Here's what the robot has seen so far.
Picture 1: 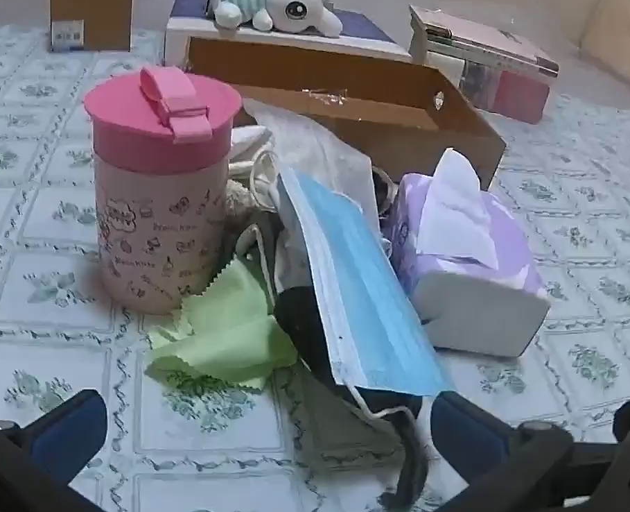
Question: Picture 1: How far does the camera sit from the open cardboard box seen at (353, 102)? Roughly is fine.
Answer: 666 mm

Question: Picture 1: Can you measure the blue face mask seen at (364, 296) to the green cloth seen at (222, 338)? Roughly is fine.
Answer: 85 mm

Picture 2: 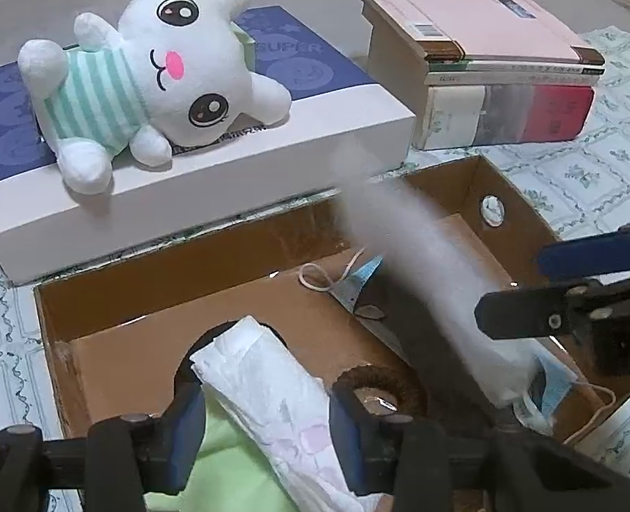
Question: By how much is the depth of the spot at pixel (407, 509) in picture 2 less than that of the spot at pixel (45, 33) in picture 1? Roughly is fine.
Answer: 635 mm

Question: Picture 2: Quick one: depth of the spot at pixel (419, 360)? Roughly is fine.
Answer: 313 mm

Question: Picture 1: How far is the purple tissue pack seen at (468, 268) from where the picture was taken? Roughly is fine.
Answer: 315 mm

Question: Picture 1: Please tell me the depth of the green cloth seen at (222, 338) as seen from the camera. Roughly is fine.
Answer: 292 mm

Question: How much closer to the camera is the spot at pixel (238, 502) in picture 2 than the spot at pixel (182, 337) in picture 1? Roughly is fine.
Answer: 78 mm

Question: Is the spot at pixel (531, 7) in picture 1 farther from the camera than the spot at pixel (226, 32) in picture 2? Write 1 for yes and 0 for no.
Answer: 1

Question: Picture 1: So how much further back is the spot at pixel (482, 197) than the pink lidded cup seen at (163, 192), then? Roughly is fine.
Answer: 123 mm

